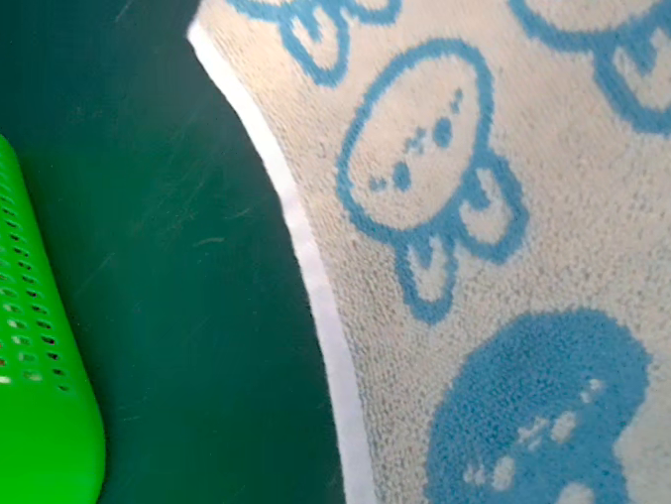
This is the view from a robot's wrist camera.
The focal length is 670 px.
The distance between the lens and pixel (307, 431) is 19 centimetres.
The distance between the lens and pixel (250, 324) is 21 centimetres.
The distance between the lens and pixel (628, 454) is 11 centimetres.
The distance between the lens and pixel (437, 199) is 15 centimetres.
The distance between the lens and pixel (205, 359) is 23 centimetres.
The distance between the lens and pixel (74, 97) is 31 centimetres.
